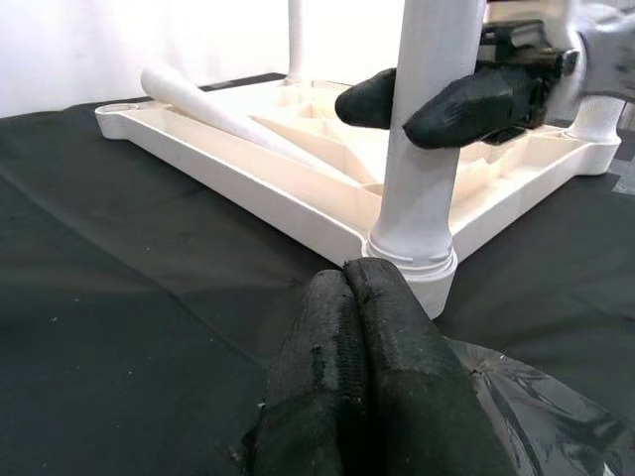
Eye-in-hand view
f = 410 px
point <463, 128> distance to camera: 17.8 centimetres
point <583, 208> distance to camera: 39.4 centimetres
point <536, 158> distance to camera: 46.3 centimetres
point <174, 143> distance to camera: 40.8 centimetres
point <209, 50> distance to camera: 75.7 centimetres
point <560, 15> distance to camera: 19.8 centimetres
